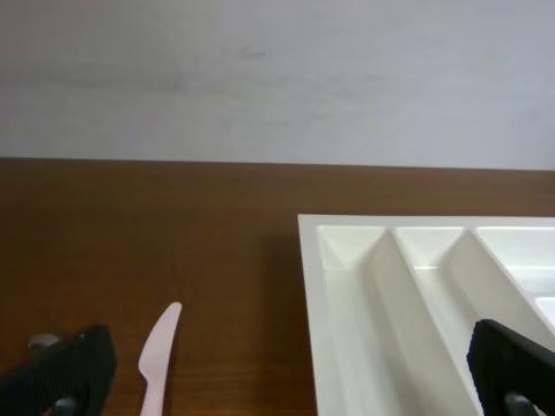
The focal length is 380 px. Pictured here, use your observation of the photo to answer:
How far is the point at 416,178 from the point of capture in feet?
1.89

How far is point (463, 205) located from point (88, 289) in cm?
46.2

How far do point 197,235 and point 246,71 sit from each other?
0.869 ft

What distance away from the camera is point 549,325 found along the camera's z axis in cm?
26.1

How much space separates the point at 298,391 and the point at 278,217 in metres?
0.23

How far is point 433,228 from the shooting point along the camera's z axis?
371 mm

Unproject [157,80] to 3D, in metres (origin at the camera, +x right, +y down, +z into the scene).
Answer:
(-0.175, -0.187, 0.558)

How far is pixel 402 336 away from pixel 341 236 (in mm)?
112

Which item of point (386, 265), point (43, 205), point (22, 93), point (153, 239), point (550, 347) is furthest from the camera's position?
point (22, 93)

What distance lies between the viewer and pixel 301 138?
0.60m

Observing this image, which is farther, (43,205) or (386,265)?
(43,205)

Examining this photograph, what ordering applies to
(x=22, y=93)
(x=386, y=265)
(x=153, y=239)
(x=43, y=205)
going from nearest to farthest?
1. (x=386, y=265)
2. (x=153, y=239)
3. (x=43, y=205)
4. (x=22, y=93)

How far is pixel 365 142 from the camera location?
0.60m

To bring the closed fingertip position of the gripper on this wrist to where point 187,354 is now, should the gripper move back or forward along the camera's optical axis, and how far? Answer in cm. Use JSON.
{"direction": "forward", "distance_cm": 19.6}

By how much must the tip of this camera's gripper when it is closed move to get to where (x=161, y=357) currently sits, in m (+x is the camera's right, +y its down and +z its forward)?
(-0.090, 0.078, 0.189)

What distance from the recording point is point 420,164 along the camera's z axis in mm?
619

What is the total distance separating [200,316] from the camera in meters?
0.33

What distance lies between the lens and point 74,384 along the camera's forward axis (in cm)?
8.1

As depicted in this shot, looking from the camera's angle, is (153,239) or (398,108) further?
(398,108)

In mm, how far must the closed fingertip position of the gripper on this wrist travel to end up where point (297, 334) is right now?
226

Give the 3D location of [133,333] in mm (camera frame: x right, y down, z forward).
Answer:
(-116, 102, 308)

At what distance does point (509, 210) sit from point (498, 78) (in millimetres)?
213

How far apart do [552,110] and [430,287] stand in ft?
1.41

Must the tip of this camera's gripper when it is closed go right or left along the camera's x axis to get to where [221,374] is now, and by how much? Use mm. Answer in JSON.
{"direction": "left", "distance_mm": 44}

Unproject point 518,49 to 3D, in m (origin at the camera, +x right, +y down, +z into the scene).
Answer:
(0.358, -0.236, 0.536)

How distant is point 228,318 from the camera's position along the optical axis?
32.3cm

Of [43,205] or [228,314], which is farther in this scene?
[43,205]
